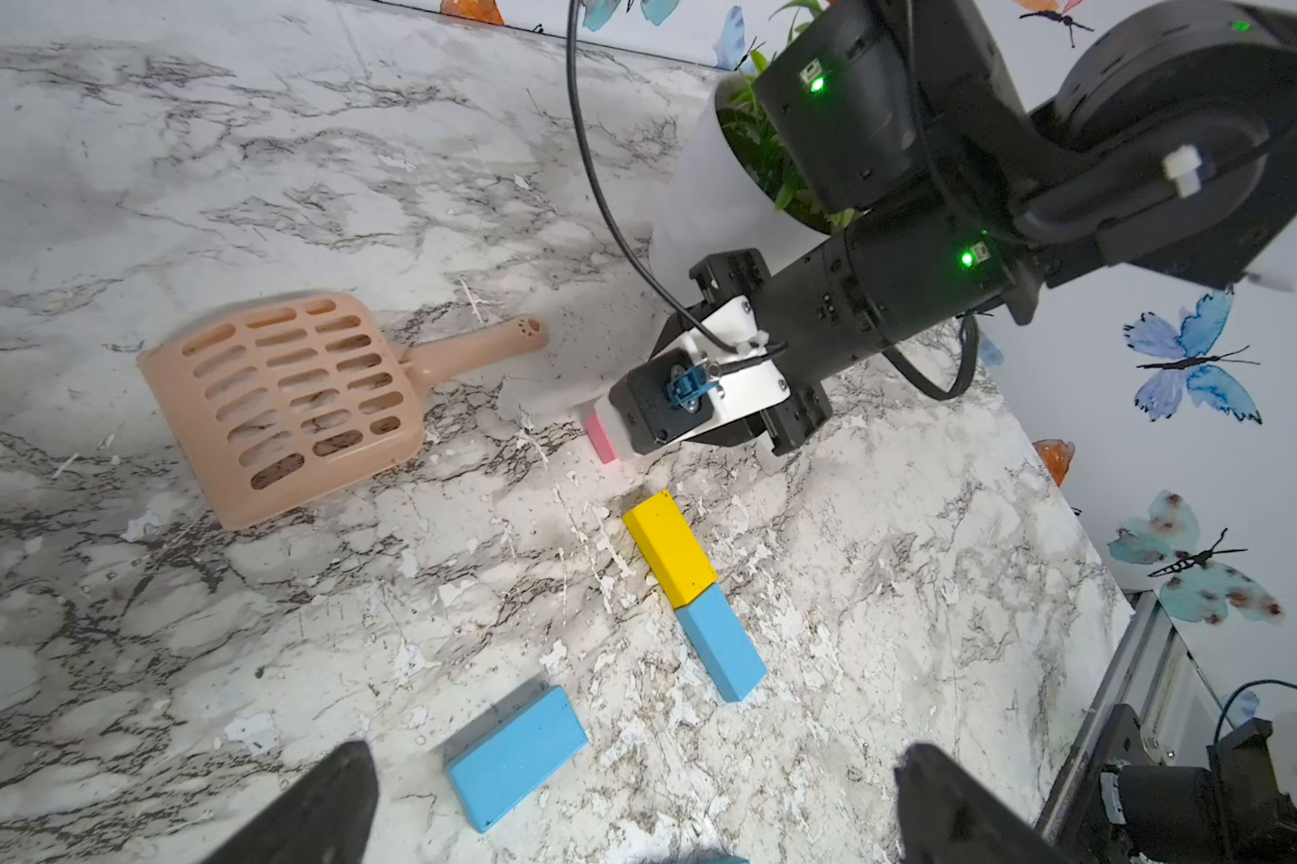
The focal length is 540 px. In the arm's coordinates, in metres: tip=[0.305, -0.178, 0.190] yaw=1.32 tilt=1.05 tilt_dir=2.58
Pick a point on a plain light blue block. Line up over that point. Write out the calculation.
Plain light blue block: pixel (516, 757)
Spot straight below the gripper: (449, 769)
Gap right in the image ~ 0.028 m
Gap up in the image ~ 0.005 m
Image right, in the arm's axes = (cos(yaw), sin(yaw)) = (cos(1.32), sin(1.32)) = (0.248, 0.969)
Image up, in the arm's axes = (-sin(yaw), cos(yaw)) = (-0.969, 0.248)
Move = gap right * image right + gap up * image up = 0.028 * (0.248, 0.969) + 0.005 * (-0.969, 0.248) = (0.002, 0.028) m
Goal = tip + move = (0.305, -0.178) + (0.002, 0.028) = (0.307, -0.150) m
Distance to move = sqrt(0.002**2 + 0.028**2) = 0.028 m
Lined up to begin with (within 0.02 m)? 0.028 >= 0.02, so no
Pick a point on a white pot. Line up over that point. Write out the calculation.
White pot: pixel (718, 214)
Spot straight below the gripper: (449, 769)
Gap right in the image ~ 0.105 m
Gap up in the image ~ 0.292 m
Image right, in the arm's axes = (cos(yaw), sin(yaw)) = (cos(1.32), sin(1.32)) = (0.248, 0.969)
Image up, in the arm's axes = (-sin(yaw), cos(yaw)) = (-0.969, 0.248)
Move = gap right * image right + gap up * image up = 0.105 * (0.248, 0.969) + 0.292 * (-0.969, 0.248) = (-0.257, 0.174) m
Goal = tip + move = (0.305, -0.178) + (-0.257, 0.174) = (0.048, -0.004) m
Distance to move = sqrt((-0.257)**2 + 0.174**2) = 0.310 m
Lined up to begin with (within 0.02 m)? 0.310 >= 0.02, so no
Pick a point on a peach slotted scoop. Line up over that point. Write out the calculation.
Peach slotted scoop: pixel (288, 393)
Spot straight below the gripper: (449, 769)
Gap right in the image ~ -0.096 m
Gap up in the image ~ 0.137 m
Image right, in the arm's axes = (cos(yaw), sin(yaw)) = (cos(1.32), sin(1.32)) = (0.248, 0.969)
Image up, in the arm's axes = (-sin(yaw), cos(yaw)) = (-0.969, 0.248)
Move = gap right * image right + gap up * image up = -0.096 * (0.248, 0.969) + 0.137 * (-0.969, 0.248) = (-0.157, -0.059) m
Goal = tip + move = (0.305, -0.178) + (-0.157, -0.059) = (0.148, -0.237) m
Distance to move = sqrt((-0.157)**2 + (-0.059)**2) = 0.168 m
Lined up to begin with (within 0.02 m)? 0.168 >= 0.02, so no
